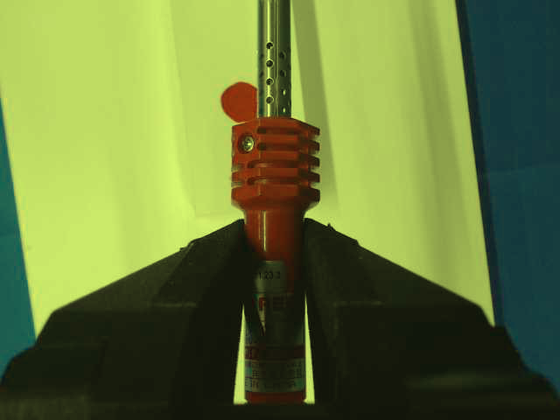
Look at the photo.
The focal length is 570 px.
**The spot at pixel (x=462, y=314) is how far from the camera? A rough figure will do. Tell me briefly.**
Looks like 3 in.

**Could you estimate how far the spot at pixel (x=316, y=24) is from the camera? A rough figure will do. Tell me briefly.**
11 in, roughly.

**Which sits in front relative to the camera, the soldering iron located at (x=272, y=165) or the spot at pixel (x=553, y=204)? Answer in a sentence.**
It's the soldering iron located at (x=272, y=165).

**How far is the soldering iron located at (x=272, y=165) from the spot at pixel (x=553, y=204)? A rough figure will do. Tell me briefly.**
roughly 8 in

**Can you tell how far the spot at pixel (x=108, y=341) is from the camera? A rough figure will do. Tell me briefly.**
Depth: 3 in.

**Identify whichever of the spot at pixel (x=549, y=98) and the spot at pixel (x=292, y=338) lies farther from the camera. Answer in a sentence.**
The spot at pixel (x=549, y=98) sits farther back.

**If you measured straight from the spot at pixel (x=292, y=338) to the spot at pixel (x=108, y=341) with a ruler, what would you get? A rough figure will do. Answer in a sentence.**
The distance is about 3 in.

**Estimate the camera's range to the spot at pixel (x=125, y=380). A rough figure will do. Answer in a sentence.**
The spot at pixel (x=125, y=380) sits about 3 in away.

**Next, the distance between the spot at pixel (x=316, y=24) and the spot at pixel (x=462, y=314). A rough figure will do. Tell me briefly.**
Close to 9 in.

